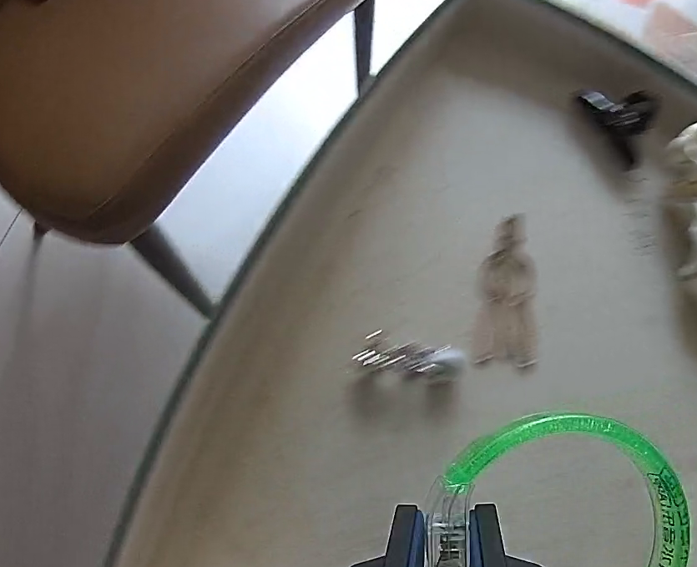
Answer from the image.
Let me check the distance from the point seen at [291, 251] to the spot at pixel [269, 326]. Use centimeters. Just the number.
2.7
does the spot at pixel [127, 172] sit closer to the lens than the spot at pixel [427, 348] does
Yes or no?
no
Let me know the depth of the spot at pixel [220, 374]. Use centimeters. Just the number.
16.0
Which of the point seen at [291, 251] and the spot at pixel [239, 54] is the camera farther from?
spot at pixel [239, 54]
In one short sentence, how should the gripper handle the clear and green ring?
Hold it gently but firmly by its clear section so that it doesn't slip or crack.
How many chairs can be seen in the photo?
Just one.
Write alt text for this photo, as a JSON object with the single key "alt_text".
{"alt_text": "A gripper holds a clear and green ring over a pale tabletop with a few small items on it, beside a brown chair."}
